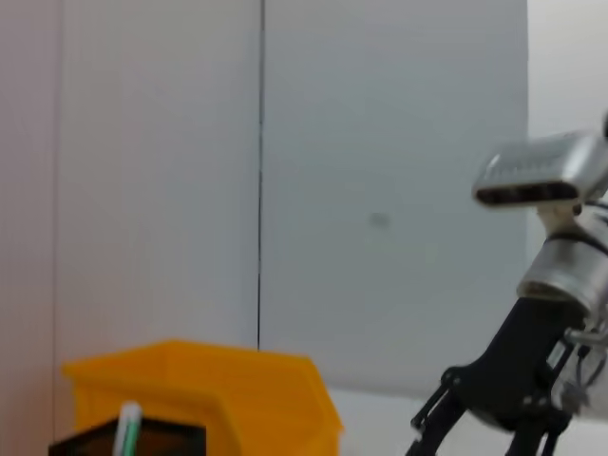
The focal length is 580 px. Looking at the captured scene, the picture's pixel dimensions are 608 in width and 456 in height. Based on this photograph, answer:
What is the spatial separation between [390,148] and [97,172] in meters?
0.422

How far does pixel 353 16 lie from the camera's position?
87.5 centimetres

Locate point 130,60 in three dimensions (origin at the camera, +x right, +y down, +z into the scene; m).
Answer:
(-0.193, -0.197, 0.674)

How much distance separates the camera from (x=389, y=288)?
850 mm

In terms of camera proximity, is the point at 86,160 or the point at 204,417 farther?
the point at 86,160

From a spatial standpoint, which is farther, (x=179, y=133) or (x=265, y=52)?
(x=265, y=52)

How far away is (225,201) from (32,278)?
34.0cm

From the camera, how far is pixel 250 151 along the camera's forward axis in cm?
90.6

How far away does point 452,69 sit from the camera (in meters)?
0.820

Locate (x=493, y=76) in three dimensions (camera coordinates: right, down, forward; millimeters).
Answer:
(269, -211, 800)

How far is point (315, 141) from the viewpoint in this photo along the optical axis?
2.937ft

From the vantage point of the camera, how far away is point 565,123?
1.140 m

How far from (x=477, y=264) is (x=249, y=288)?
34.2cm

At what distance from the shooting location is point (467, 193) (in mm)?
810

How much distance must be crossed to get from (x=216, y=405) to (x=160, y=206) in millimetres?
341

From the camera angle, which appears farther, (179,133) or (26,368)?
(179,133)

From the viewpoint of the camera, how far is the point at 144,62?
0.696 m

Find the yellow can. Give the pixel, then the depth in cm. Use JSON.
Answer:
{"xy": [219, 385], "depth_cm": 58.9}
